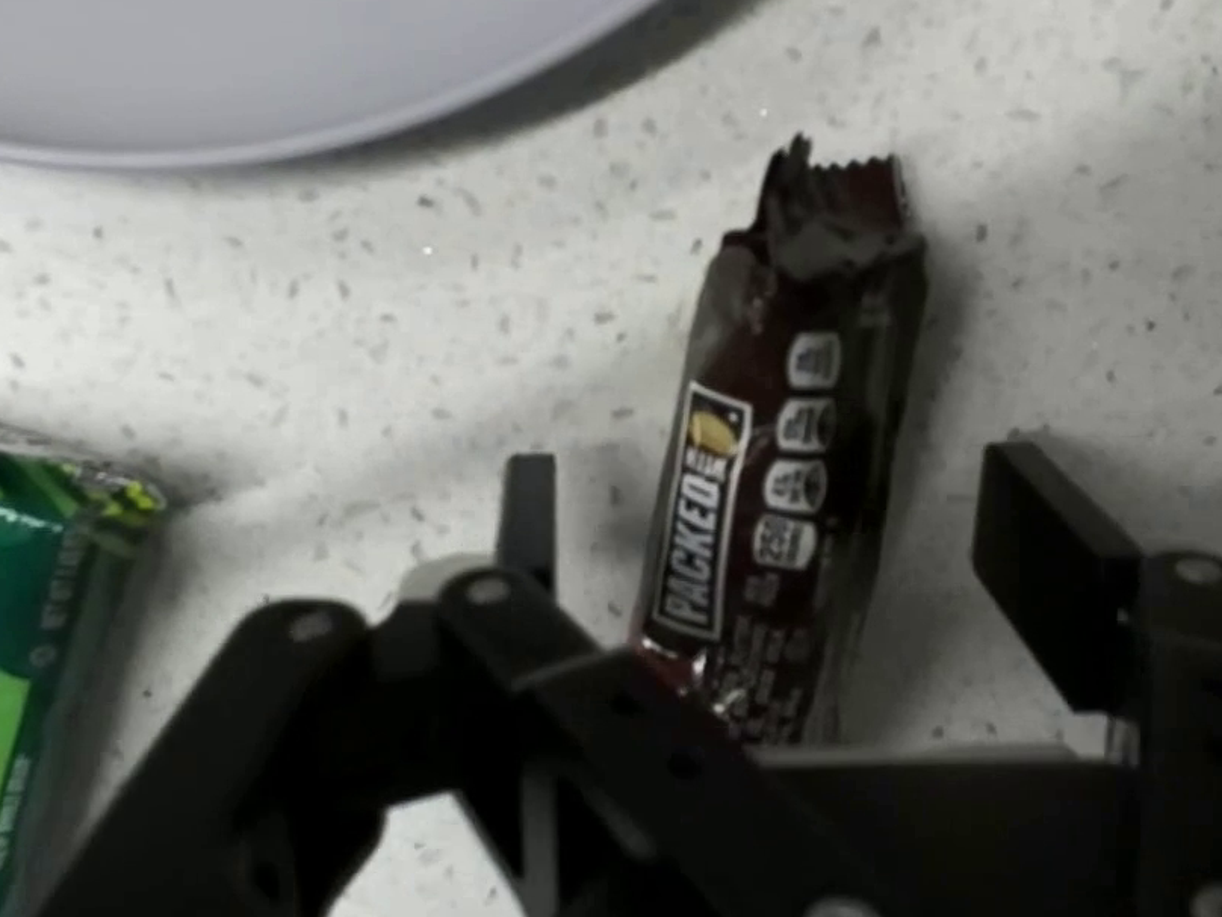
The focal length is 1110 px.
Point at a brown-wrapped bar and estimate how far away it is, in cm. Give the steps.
Location: (764, 547)
Opposite edges: (675, 420), (892, 462)
Span in the image = √((892 - 675)² + (462 - 420)²) = 221 px
Physical span ≈ 3.0 cm
Depth = focal length · physical span / span in the image = 1110 · 3.0 / 221 = 15.1 cm
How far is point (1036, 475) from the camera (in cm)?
15.1
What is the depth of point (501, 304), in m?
0.17
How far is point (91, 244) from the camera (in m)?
0.17
